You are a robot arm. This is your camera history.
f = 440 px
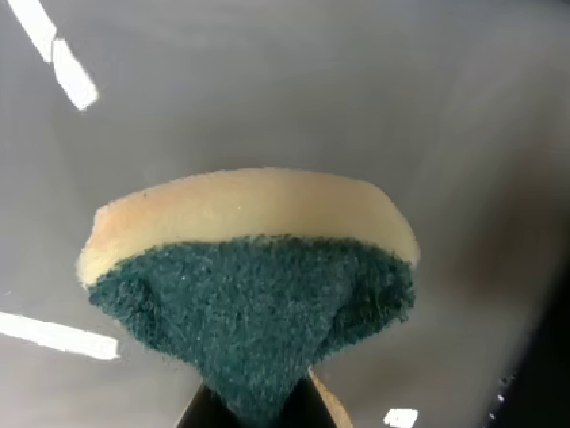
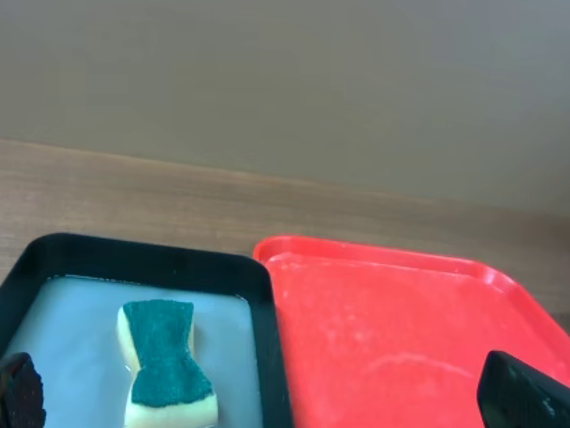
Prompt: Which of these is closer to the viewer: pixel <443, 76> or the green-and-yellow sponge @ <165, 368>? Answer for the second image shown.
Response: That would be the green-and-yellow sponge @ <165, 368>.

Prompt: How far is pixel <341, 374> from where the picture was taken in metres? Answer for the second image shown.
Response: 0.332 m, roughly.

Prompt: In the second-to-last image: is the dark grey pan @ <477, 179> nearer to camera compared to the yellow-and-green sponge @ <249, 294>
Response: nope

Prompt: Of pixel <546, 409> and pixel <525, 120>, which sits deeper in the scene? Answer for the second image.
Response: Pixel <525, 120>, by depth.

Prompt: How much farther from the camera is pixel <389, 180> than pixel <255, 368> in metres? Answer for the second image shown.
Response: Approximately 0.373 m.

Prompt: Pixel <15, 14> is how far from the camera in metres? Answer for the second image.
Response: Roughly 0.482 m.

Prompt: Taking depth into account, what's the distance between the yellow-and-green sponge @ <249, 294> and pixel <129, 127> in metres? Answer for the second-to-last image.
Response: Close to 0.057 m.

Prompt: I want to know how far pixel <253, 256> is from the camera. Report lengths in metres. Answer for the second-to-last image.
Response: Maybe 0.066 m.

